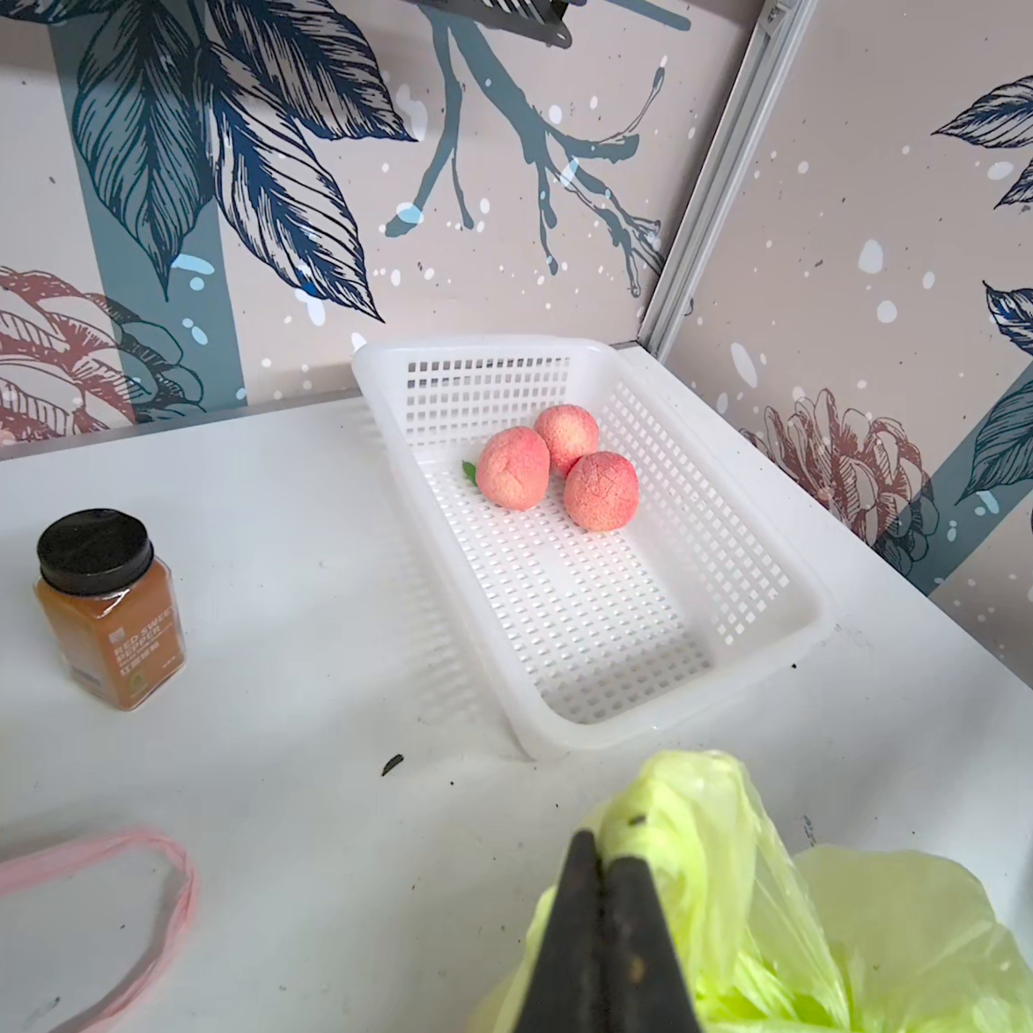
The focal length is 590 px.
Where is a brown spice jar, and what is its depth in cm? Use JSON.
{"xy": [106, 581], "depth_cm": 28.0}
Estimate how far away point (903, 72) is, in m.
0.62
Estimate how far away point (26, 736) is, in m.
0.31
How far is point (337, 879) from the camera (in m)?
0.31
